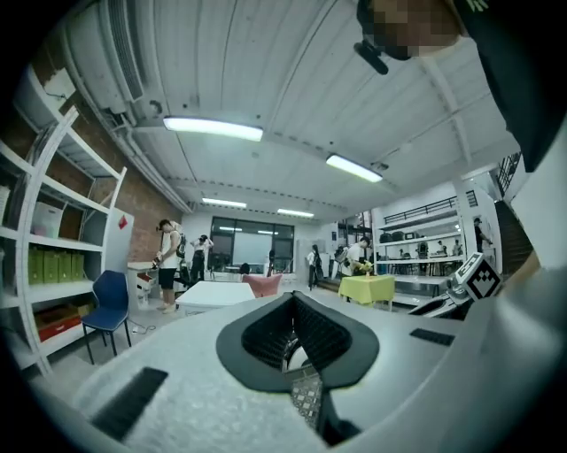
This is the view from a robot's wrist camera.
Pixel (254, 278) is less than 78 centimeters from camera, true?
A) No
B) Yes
A) No
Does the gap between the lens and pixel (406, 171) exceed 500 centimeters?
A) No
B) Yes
A) No
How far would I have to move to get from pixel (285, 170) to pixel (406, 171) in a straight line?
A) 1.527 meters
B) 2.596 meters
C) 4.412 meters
B) 2.596 meters
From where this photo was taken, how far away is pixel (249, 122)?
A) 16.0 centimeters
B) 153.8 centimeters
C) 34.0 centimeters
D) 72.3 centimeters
B) 153.8 centimeters
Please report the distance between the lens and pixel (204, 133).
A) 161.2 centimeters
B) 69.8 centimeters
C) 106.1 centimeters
A) 161.2 centimeters
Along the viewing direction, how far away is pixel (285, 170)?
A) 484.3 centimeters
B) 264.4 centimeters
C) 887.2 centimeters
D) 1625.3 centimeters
B) 264.4 centimeters
